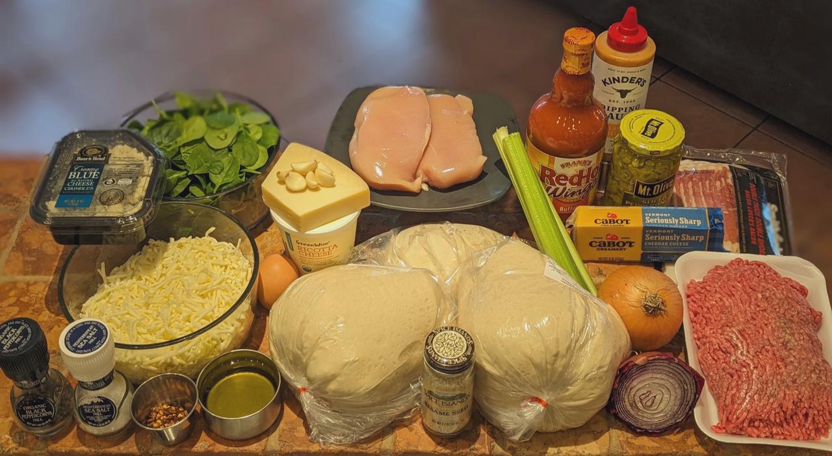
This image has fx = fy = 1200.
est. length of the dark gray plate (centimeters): 20
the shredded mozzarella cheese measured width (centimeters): 15
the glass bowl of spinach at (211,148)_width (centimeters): 18
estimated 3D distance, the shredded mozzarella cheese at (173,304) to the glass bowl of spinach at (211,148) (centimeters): 25
